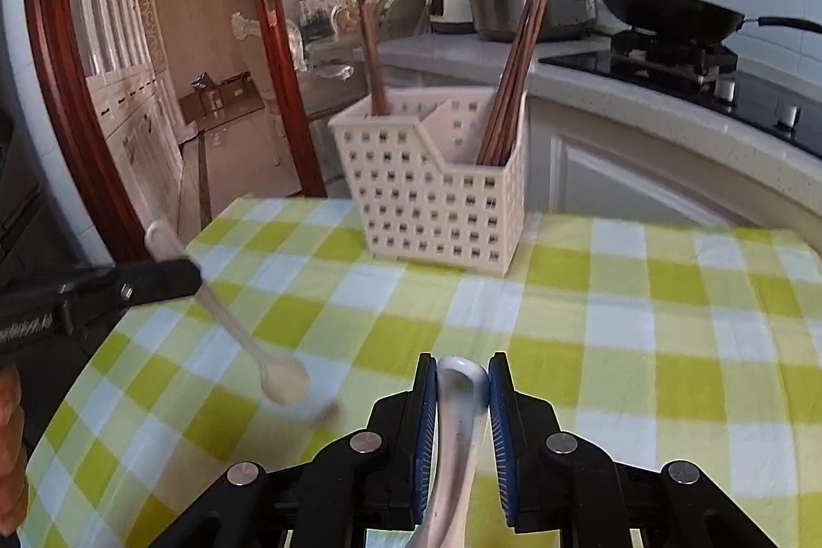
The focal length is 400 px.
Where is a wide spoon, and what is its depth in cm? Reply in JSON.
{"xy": [447, 496], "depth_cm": 12.0}
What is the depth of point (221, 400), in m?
0.27
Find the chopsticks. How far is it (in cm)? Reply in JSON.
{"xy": [512, 86], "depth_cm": 30.3}
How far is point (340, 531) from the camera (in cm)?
5.5
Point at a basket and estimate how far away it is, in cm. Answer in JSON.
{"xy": [433, 196], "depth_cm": 32.5}
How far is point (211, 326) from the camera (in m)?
0.34
